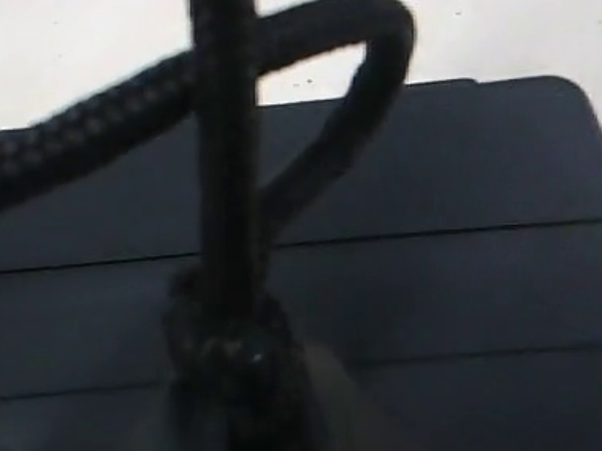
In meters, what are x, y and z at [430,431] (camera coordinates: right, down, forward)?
(0.028, 0.045, 0.174)

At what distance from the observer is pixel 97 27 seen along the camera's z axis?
0.374 metres

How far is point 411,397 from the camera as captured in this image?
17.9cm

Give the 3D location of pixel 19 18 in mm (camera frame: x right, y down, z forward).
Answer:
(-139, -103, 380)

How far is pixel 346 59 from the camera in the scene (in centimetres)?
35.6

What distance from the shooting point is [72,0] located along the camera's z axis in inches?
15.24

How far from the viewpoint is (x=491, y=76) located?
0.346 metres

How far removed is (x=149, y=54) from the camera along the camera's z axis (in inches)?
14.23

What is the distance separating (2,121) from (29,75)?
3.0 cm

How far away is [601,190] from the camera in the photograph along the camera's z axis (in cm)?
21.2

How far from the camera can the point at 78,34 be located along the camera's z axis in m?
0.372
